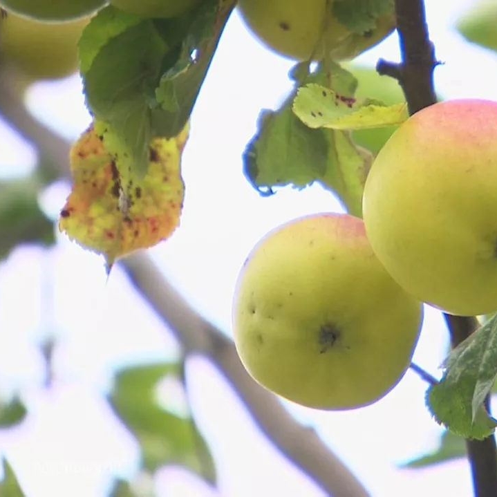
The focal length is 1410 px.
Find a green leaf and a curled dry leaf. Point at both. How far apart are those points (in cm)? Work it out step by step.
Green leaf: pixel (307, 148), depth ≈ 49.6 cm
Curled dry leaf: pixel (123, 193), depth ≈ 48.4 cm
Difference across the image ≈ 6.5 cm
Depth difference = 49.6 − 48.4 = 1.2 cm
Straight-line distance = √(difference across the image² + depth difference²) = √(6.5² + 1.2²) = 6.6 cm
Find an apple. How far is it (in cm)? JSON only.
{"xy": [469, 205], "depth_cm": 39.6}
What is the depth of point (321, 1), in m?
0.462
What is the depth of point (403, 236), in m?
0.398
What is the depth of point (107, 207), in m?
0.495
